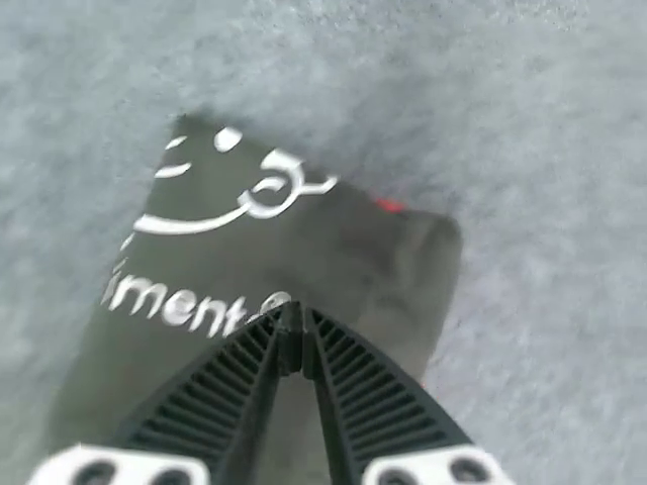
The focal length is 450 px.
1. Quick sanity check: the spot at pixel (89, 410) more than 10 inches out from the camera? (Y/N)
N
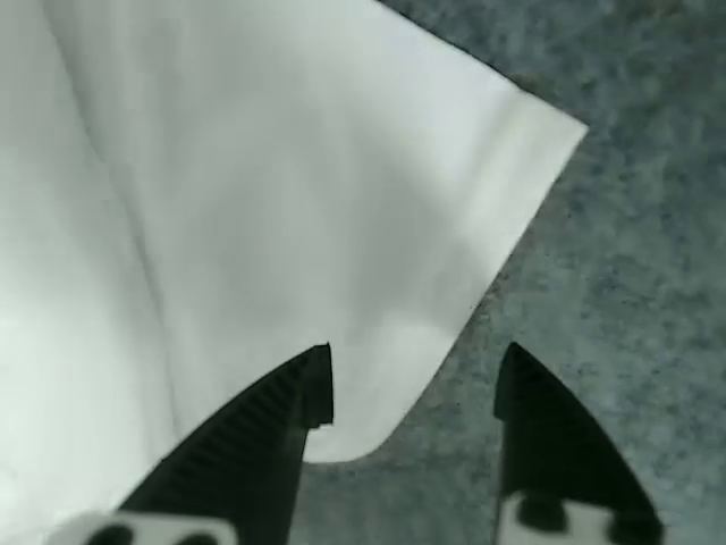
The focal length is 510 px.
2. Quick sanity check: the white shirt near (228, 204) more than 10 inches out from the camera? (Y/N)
N
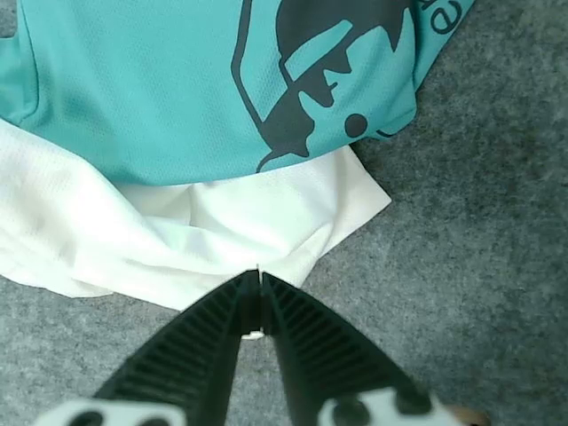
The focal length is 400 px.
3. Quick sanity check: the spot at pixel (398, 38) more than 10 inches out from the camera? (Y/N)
N
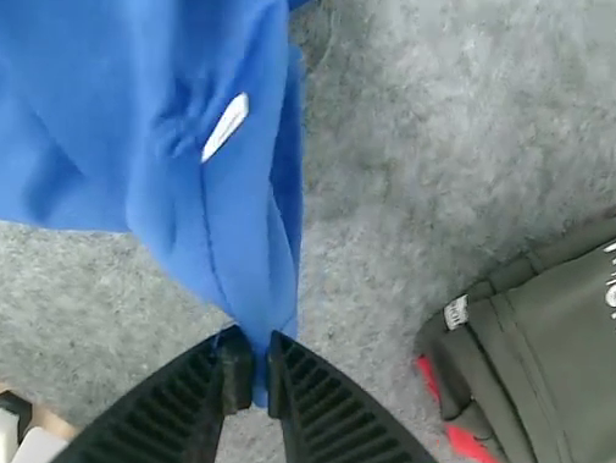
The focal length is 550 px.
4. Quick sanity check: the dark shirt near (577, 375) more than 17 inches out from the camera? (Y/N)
N
